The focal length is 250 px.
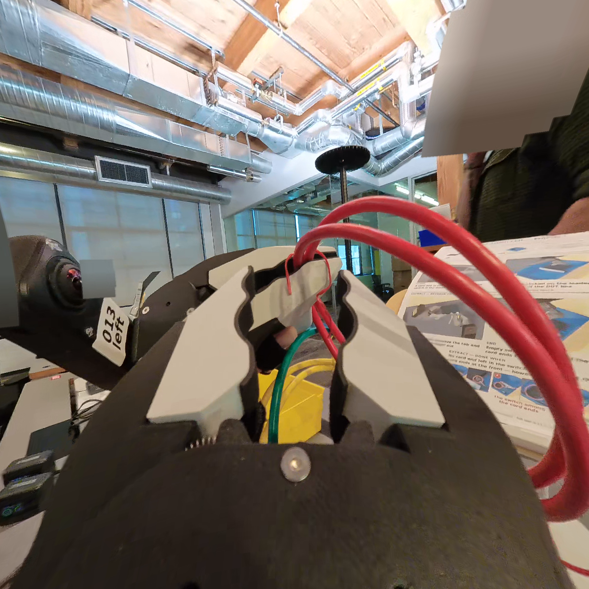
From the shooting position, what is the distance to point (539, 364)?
0.063 meters

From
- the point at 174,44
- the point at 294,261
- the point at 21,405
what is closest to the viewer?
the point at 294,261

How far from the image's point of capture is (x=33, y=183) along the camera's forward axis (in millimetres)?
3636

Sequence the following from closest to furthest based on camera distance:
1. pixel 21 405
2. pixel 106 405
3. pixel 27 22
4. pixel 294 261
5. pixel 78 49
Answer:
pixel 106 405, pixel 294 261, pixel 21 405, pixel 27 22, pixel 78 49

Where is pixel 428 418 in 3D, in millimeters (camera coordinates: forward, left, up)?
(62, -34, -31)

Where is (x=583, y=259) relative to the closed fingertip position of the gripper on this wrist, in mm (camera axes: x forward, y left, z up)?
(220, -434, 37)

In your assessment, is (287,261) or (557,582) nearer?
(557,582)

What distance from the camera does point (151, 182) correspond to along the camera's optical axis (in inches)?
154.02

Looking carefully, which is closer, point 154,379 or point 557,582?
point 557,582

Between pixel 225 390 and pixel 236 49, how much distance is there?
341.3 cm

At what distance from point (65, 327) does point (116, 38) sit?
3.056 metres

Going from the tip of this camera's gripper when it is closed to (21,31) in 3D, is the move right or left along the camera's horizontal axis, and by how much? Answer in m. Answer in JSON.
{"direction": "left", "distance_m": 1.808}

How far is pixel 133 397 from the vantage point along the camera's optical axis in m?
0.066

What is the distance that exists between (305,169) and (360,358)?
3.901m

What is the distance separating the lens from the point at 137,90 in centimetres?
219.9

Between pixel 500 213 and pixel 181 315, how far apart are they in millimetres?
922

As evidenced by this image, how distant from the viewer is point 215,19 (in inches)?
88.84

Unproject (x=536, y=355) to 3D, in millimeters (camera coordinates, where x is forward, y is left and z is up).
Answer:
(63, -62, -16)

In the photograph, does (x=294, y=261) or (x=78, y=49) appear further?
(x=78, y=49)

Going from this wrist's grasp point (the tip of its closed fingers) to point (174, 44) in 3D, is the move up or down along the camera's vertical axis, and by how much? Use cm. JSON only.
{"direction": "up", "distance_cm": 247.8}

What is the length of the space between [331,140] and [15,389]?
11.624 feet

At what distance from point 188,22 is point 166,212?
10.538 feet

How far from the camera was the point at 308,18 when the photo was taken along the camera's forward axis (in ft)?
7.597

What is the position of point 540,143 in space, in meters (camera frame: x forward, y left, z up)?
(0.663, -0.660, 0.406)

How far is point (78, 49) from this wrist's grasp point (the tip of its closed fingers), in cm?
288.1

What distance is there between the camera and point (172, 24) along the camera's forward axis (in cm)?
220.8

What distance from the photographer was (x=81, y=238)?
13.230 ft
